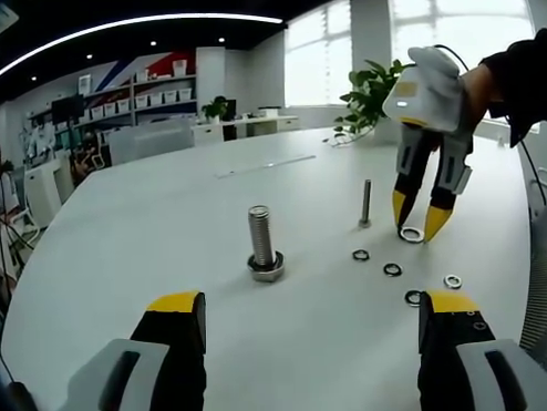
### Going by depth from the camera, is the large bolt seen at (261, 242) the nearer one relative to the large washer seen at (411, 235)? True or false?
true

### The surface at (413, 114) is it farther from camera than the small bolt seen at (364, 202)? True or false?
false

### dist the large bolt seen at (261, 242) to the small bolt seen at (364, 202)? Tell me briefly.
The distance is about 14.5 cm.

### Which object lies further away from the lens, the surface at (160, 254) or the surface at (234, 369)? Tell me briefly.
I'd go with the surface at (160, 254).

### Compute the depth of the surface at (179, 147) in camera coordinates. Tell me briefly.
Close to 109.3 cm.

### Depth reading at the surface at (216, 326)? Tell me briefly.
16.2 cm, roughly.

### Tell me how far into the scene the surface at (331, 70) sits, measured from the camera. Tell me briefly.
I'd say 309.2 cm.

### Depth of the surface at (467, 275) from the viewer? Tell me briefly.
The surface at (467, 275) sits about 16.4 cm away.

